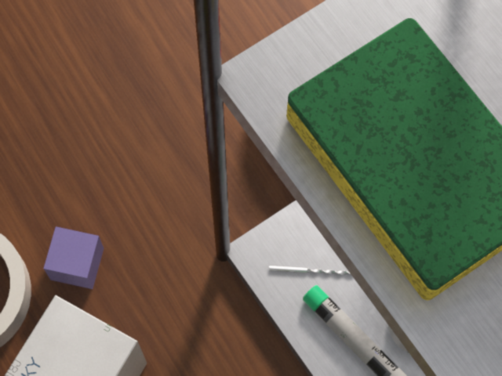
the sponge at pixel column 409, row 153 range from camera: 52.2 centimeters
camera depth of the spot at pixel column 199, row 203: 87.9 centimeters
the spot at pixel column 188, row 68 camera range: 91.6 centimeters
distance from the spot at pixel column 260, row 230 to the cube at pixel column 74, row 258: 13.6 centimeters
